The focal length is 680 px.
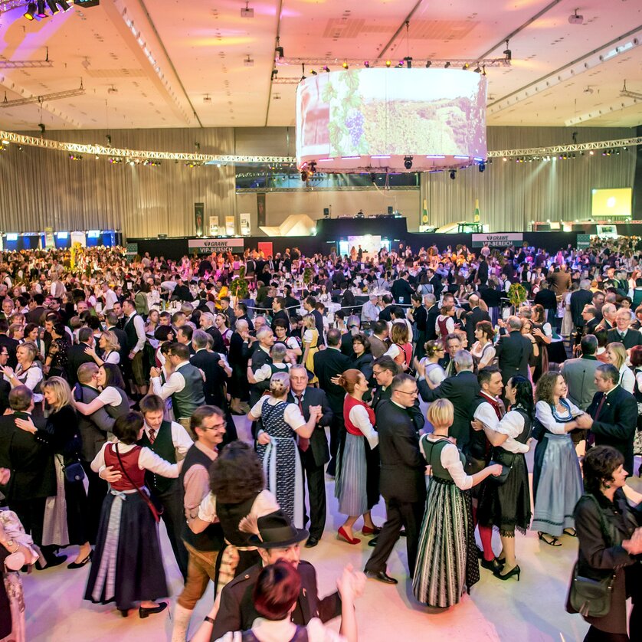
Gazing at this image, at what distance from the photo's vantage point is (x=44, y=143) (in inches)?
808

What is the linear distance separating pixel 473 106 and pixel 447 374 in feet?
31.4

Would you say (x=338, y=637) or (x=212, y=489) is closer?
(x=338, y=637)

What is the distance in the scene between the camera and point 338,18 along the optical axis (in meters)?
13.7

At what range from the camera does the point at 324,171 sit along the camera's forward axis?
18172 mm

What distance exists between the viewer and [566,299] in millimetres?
9906

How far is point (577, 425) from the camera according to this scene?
4.10m

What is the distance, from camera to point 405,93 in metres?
13.3

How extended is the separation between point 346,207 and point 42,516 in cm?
2751

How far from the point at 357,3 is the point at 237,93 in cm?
939

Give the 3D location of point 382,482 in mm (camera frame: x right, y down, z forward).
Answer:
(340, 890, 3779)

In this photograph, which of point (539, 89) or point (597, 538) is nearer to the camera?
point (597, 538)

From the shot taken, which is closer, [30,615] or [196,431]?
[196,431]

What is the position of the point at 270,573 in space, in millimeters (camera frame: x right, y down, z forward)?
(-134, 675, 1832)

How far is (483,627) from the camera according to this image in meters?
3.58

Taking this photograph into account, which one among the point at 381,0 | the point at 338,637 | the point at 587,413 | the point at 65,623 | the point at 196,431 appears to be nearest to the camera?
the point at 338,637

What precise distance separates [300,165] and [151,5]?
449 cm

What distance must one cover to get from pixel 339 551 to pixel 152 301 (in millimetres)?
7596

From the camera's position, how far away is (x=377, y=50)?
54.1 feet

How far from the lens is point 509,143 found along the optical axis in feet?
102

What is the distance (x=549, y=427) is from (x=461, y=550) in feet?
3.42

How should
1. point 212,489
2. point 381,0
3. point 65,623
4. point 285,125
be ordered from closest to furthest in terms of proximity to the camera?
point 212,489, point 65,623, point 381,0, point 285,125

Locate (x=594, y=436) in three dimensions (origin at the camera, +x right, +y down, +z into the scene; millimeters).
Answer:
(2034, 859, 5098)
